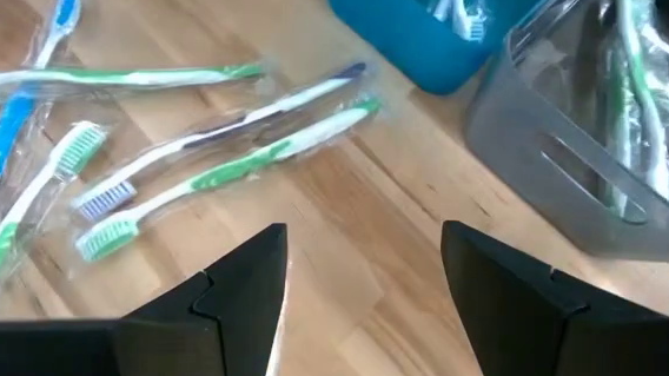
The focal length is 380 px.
1. Would the purple toothbrush at [211, 133] get closer to the centre if the camera's view shifted right?
no
2. From the camera's own point of view, is the purple toothbrush at [211, 133] toward its left or right?
left
